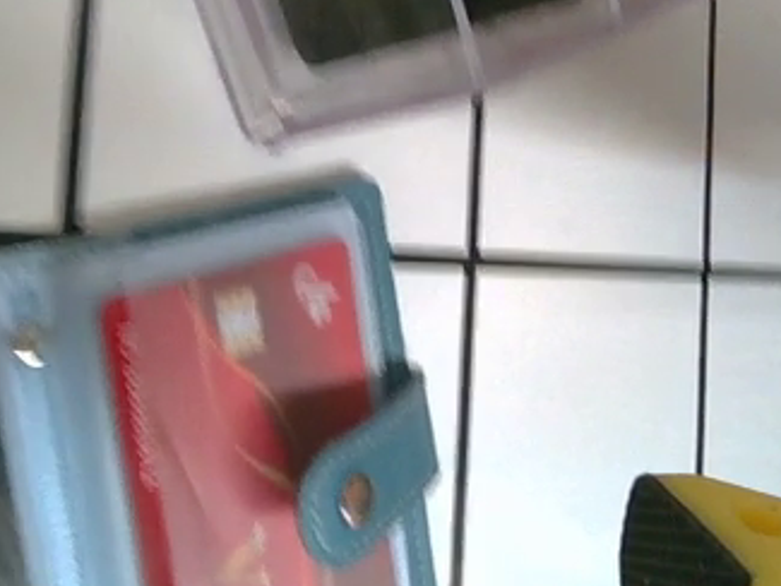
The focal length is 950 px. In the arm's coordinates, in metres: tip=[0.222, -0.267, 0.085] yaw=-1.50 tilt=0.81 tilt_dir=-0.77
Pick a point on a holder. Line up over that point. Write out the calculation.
Holder: pixel (42, 527)
Where the gripper would land: (25, 402)
Gap right in the image ≈ 0.004 m
Gap up in the image ≈ -0.020 m
Image right, in the arm's axes = (cos(yaw), sin(yaw)) = (cos(-1.50), sin(-1.50)) = (0.071, -0.997)
Image up, in the arm's axes = (-sin(yaw), cos(yaw)) = (0.997, 0.071)
Move = gap right · image right + gap up · image up = 0.004 · (0.071, -0.997) + (-0.020) · (0.997, 0.071) = (-0.020, -0.005) m
Goal = tip + move = (0.222, -0.267) + (-0.020, -0.005) = (0.202, -0.272) m
Distance to move = √((-0.020)² + (-0.005)²) = 0.021 m
Lined up to begin with (within 0.02 m)? 0.021 ≥ 0.02, so no
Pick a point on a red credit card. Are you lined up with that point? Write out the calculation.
Red credit card: pixel (246, 515)
Where the gripper would land: (25, 402)
Gap right in the image ≈ 0.040 m
Gap up in the image ≈ -0.025 m
Image right, in the arm's axes = (cos(yaw), sin(yaw)) = (cos(-1.50), sin(-1.50)) = (0.071, -0.997)
Image up, in the arm's axes = (-sin(yaw), cos(yaw)) = (0.997, 0.071)
Move = gap right · image right + gap up · image up = 0.040 · (0.071, -0.997) + (-0.025) · (0.997, 0.071) = (-0.022, -0.042) m
Goal = tip + move = (0.222, -0.267) + (-0.022, -0.042) = (0.200, -0.309) m
Distance to move = √((-0.022)² + (-0.042)²) = 0.047 m
Lined up (within 0.02 m)? 0.047 ≥ 0.02, so no
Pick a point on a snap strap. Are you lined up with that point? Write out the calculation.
Snap strap: pixel (366, 469)
Where the gripper would land: (25, 402)
Gap right in the image ≈ 0.060 m
Gap up in the image ≈ -0.017 m
Image right, in the arm's axes = (cos(yaw), sin(yaw)) = (cos(-1.50), sin(-1.50)) = (0.071, -0.997)
Image up, in the arm's axes = (-sin(yaw), cos(yaw)) = (0.997, 0.071)
Move = gap right · image right + gap up · image up = 0.060 · (0.071, -0.997) + (-0.017) · (0.997, 0.071) = (-0.013, -0.061) m
Goal = tip + move = (0.222, -0.267) + (-0.013, -0.061) = (0.209, -0.328) m
Distance to move = √((-0.013)² + (-0.061)²) = 0.062 m
Lined up (within 0.02 m)? 0.062 ≥ 0.02, so no
